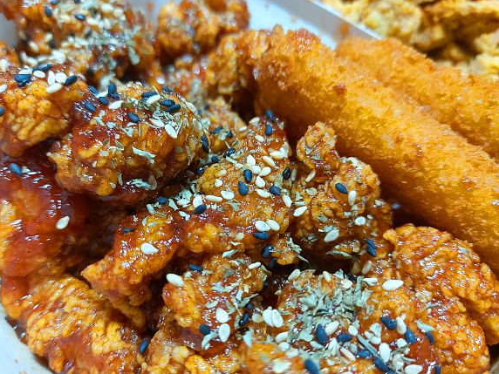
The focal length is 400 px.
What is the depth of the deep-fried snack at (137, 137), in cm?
11.5
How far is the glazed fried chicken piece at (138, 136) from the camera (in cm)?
11.5
